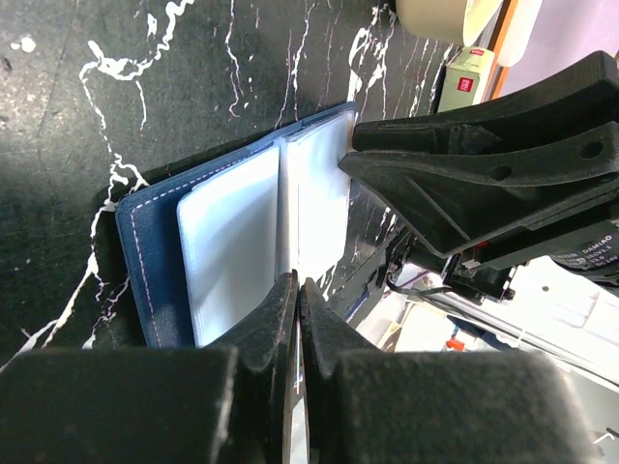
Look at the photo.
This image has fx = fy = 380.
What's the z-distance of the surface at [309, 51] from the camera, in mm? 164 mm.
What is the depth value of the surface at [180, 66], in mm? 112 mm.
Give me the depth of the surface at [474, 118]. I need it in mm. 195 mm.
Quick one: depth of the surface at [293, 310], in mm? 114 mm.
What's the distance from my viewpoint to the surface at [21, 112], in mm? 82 mm.
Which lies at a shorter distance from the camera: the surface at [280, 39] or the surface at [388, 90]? The surface at [280, 39].
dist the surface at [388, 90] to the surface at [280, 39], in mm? 139 mm.
